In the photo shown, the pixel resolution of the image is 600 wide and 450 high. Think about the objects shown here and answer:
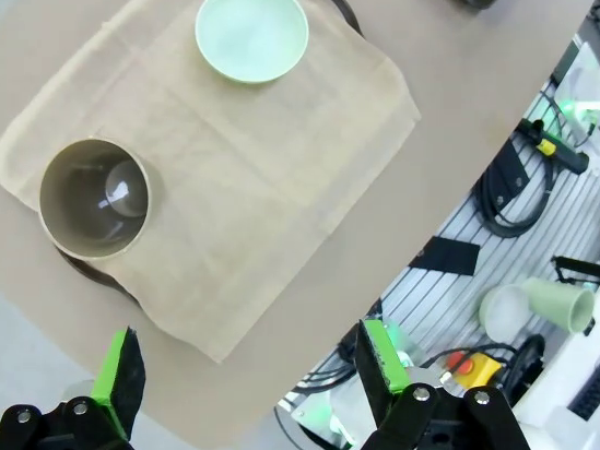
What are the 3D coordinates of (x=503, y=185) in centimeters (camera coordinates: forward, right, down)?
(67.5, 38.1, -7.4)

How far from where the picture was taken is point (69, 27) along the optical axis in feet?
1.192

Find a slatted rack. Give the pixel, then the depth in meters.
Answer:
[434,304], 0.680 meters

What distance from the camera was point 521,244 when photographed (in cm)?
72.1

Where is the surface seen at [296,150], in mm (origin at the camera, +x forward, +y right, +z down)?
(436, -3, -83)

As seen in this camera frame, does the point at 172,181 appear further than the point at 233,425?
No

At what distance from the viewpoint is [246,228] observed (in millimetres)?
430

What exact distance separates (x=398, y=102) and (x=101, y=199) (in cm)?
35.3

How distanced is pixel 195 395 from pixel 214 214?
0.230 meters

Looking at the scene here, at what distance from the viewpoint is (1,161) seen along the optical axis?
34.8 centimetres

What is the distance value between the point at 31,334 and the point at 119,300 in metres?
0.131

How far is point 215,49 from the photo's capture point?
36.9cm

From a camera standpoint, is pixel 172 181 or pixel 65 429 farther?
pixel 172 181

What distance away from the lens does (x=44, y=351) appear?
39.8 centimetres

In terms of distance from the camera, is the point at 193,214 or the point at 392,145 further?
the point at 392,145

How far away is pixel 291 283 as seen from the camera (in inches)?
18.26

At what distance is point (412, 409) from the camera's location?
0.313 feet

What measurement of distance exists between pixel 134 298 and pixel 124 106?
0.211 metres
